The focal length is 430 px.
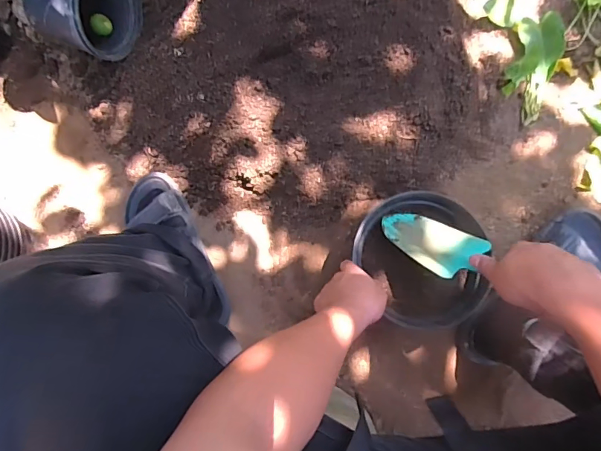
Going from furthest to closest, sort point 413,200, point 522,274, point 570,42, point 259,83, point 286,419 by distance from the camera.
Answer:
point 570,42 → point 259,83 → point 413,200 → point 522,274 → point 286,419

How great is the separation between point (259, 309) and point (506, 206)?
16.74 inches

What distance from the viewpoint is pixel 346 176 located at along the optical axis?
661 millimetres

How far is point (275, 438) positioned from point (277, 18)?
0.558m

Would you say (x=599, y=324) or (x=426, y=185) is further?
(x=426, y=185)

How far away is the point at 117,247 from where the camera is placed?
458mm

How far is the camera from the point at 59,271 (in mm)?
288

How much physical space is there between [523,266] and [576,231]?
0.312 metres

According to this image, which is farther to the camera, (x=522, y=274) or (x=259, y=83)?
(x=259, y=83)

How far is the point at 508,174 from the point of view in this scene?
702 mm

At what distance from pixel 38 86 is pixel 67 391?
24.05 inches

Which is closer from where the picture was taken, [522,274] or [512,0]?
[522,274]

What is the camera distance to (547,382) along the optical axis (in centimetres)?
53.1

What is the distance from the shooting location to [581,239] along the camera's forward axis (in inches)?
24.69

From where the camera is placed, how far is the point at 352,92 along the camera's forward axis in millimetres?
669

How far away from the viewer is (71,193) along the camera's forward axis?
0.695m

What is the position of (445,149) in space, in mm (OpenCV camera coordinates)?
(229, -122, 685)

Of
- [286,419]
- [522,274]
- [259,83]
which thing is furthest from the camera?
[259,83]

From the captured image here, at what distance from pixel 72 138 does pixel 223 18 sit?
322 millimetres

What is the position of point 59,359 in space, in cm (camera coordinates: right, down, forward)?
(-15.8, 8.7, 27.7)

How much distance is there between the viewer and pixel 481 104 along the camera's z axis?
0.704 m

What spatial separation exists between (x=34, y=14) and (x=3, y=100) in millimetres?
166

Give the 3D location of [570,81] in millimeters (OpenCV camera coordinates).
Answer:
(439, -236, 710)
